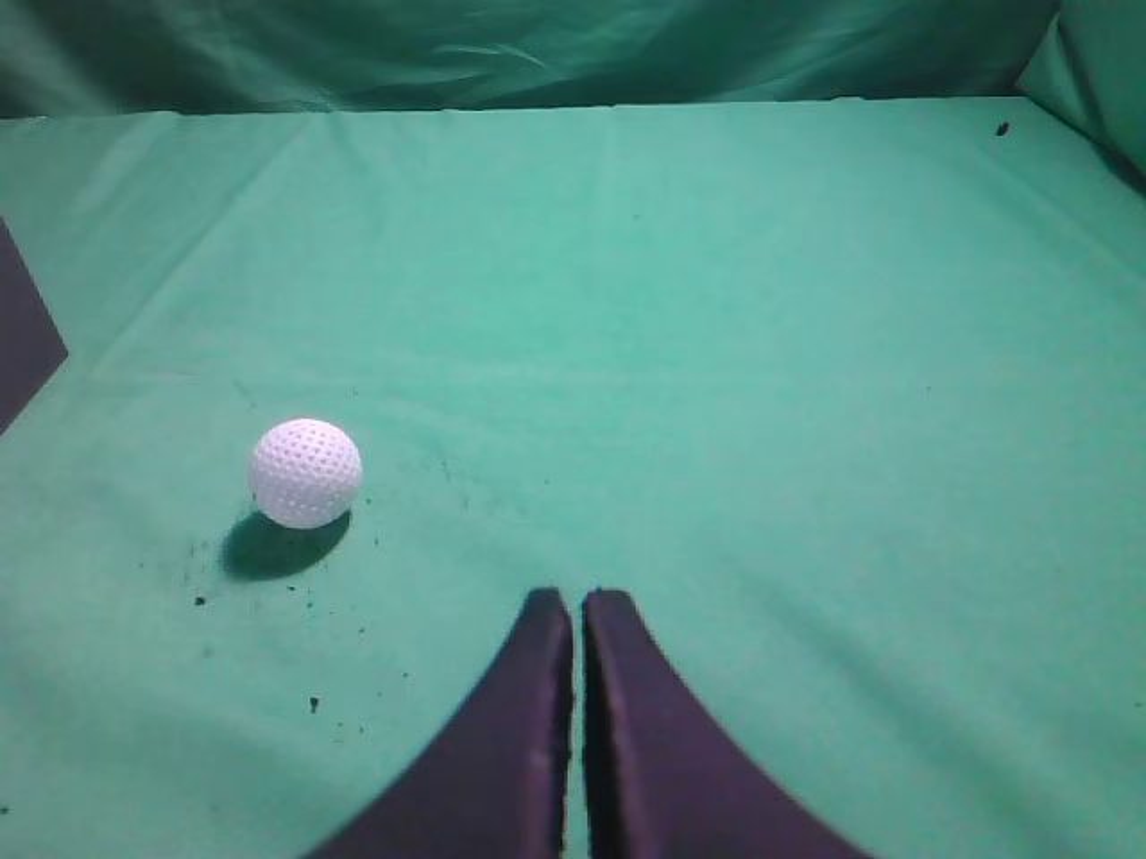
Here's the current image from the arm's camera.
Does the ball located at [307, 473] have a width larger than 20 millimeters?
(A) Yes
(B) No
(A) Yes

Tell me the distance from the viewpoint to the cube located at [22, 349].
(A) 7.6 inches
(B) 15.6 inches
(B) 15.6 inches

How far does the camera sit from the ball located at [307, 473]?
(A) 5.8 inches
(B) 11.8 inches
(B) 11.8 inches

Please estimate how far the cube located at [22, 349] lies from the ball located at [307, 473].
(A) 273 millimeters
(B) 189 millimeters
(B) 189 millimeters

